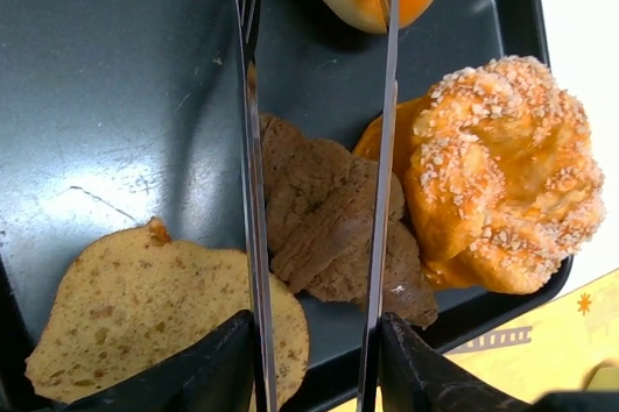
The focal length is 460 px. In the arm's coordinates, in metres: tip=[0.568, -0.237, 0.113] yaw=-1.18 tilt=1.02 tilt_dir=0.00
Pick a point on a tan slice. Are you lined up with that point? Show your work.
Tan slice: pixel (143, 293)
Spot straight below the gripper: (230, 307)
Gap right in the picture ≈ -0.044 m
Gap up in the picture ≈ 0.007 m
Picture right, in the arm's axes = (cos(yaw), sin(yaw)) = (cos(-1.18), sin(-1.18)) = (0.381, -0.925)
Picture up, in the arm's axes = (-sin(yaw), cos(yaw)) = (0.925, 0.381)
Move = gap right × picture right + gap up × picture up = -0.044 × (0.381, -0.925) + 0.007 × (0.925, 0.381) = (-0.010, 0.043) m
Goal = tip + move = (0.568, -0.237) + (-0.010, 0.043) = (0.558, -0.194) m
Distance to move = √((-0.010)² + 0.043²) = 0.044 m
Lined up (within 0.02 m)? 0.044 ≥ 0.02, so no
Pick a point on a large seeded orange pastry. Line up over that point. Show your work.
Large seeded orange pastry: pixel (508, 200)
Spot straight below the gripper: (230, 307)
Gap right in the picture ≈ 0.128 m
Gap up in the picture ≈ 0.054 m
Picture right, in the arm's axes = (cos(yaw), sin(yaw)) = (cos(-1.18), sin(-1.18)) = (0.381, -0.925)
Picture up, in the arm's axes = (-sin(yaw), cos(yaw)) = (0.925, 0.381)
Move = gap right × picture right + gap up × picture up = 0.128 × (0.381, -0.925) + 0.054 × (0.925, 0.381) = (0.099, -0.098) m
Goal = tip + move = (0.568, -0.237) + (0.099, -0.098) = (0.667, -0.335) m
Distance to move = √(0.099² + (-0.098)²) = 0.139 m
Lined up already (within 0.02 m)? 0.139 ≥ 0.02, so no
